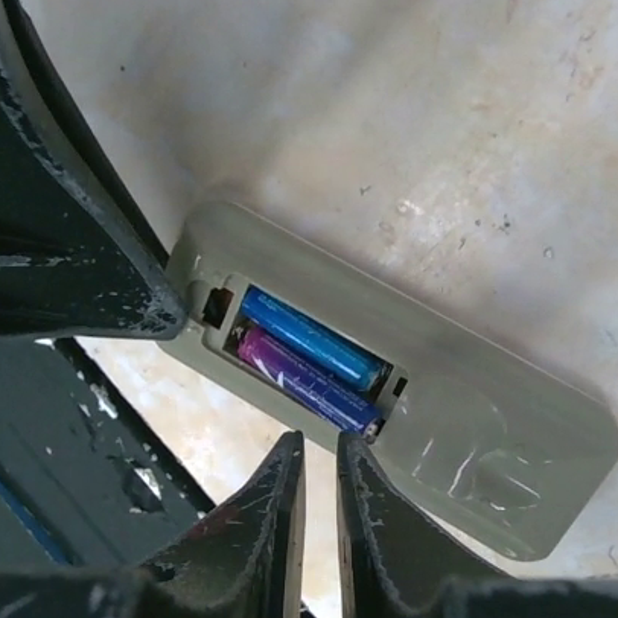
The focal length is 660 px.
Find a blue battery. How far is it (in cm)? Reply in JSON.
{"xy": [314, 341], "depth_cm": 17.4}
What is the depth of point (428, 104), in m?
0.172
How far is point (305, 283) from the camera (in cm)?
17.4
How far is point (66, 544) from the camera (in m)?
0.244
